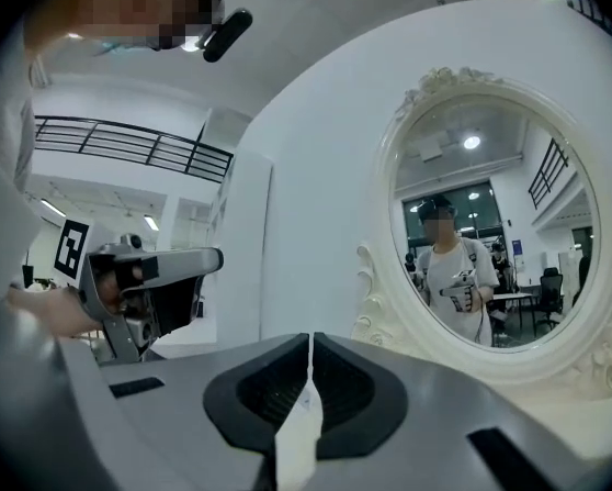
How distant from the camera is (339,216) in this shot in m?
0.512

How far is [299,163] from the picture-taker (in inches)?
30.65

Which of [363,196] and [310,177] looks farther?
[310,177]

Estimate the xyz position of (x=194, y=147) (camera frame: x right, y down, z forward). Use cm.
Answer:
(-226.3, -197.8, 277.9)

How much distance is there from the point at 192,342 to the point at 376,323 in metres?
0.864

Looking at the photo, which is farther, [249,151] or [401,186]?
[249,151]

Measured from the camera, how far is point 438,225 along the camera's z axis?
30.3 cm

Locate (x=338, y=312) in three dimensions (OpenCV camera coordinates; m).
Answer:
(0.094, 0.197, 0.458)

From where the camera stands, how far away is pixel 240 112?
3.338 meters

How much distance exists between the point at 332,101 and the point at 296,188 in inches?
18.12

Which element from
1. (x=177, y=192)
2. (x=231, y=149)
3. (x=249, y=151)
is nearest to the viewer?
(x=249, y=151)

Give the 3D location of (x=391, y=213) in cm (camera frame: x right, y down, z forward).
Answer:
(20.6, -7.9, 37.1)

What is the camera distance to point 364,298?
37.2 cm

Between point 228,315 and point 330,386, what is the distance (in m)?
0.872

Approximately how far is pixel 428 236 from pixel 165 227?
3152mm

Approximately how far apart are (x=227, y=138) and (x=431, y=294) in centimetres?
450.4

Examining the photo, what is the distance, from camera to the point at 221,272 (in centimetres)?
80.8

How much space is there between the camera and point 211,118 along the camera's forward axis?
3.143m

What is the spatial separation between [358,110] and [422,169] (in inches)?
14.35

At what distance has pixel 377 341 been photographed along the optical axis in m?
0.307

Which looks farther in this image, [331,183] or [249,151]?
[249,151]

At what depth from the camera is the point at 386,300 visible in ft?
1.046

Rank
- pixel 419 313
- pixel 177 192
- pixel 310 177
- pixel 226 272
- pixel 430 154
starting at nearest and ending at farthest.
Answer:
pixel 419 313, pixel 430 154, pixel 310 177, pixel 226 272, pixel 177 192
